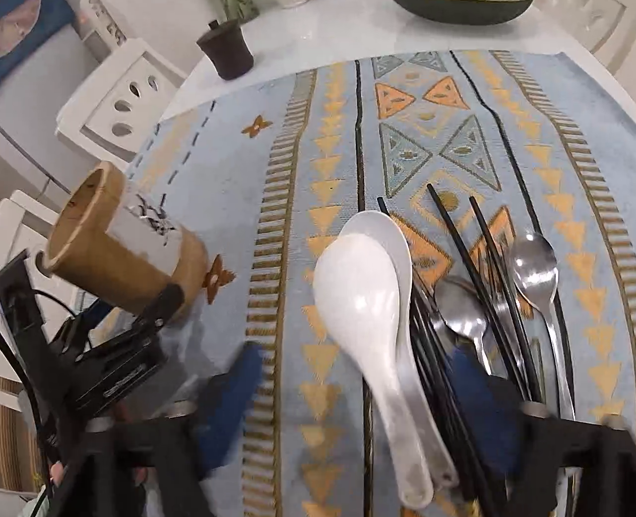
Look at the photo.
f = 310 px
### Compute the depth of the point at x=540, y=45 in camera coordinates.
The distance between the lens and the point at x=540, y=45 is 287mm.

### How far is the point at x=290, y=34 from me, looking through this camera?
Measured from the camera, the point at x=290, y=34 is 494mm away.

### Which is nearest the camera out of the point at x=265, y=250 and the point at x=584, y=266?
For the point at x=265, y=250 versus the point at x=584, y=266, closer to the camera is the point at x=584, y=266.

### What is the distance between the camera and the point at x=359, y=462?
The distance between the lens and the point at x=359, y=462 is 154mm.

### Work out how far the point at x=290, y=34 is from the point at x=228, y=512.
Measured in 3D, the distance from the point at x=290, y=34 to the point at x=228, y=512 is 719mm.

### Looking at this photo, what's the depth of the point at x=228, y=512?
The distance from the camera to the point at x=228, y=512 comes out to 158mm.

